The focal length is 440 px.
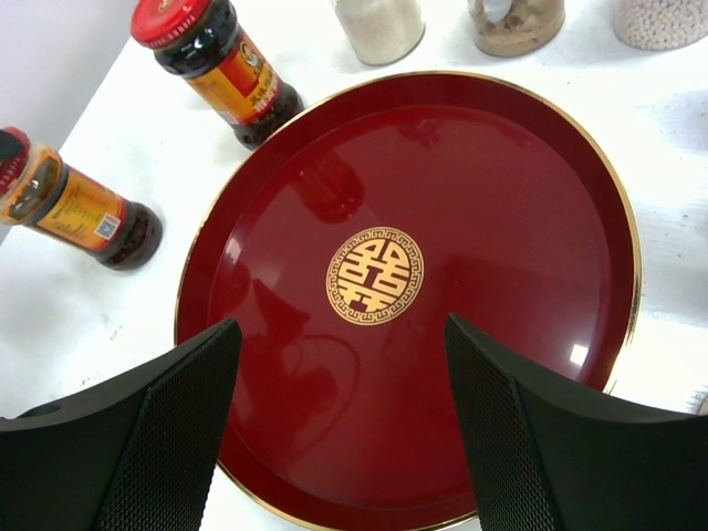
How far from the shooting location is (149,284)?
1.279 ft

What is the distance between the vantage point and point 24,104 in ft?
1.893

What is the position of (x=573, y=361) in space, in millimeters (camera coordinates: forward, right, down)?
(224, 113, 48)

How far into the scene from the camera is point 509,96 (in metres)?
0.281

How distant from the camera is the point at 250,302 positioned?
329mm

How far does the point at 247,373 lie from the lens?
306 mm

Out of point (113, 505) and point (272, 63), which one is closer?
point (113, 505)

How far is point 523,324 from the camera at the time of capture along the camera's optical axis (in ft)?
0.792

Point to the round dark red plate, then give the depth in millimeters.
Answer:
(532, 221), 261 millimeters

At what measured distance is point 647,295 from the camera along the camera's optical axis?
0.738 feet

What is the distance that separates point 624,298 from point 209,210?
0.291 m

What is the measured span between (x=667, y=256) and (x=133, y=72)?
24.16 inches

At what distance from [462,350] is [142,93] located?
55.3 centimetres

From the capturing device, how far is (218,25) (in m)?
0.287

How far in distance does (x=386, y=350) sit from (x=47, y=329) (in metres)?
0.364

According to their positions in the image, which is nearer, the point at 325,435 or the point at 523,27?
the point at 325,435

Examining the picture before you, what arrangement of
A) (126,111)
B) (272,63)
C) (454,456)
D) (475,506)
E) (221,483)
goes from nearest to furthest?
(475,506) < (454,456) < (221,483) < (272,63) < (126,111)

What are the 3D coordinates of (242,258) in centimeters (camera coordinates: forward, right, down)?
(34.9, -9.1, -0.9)
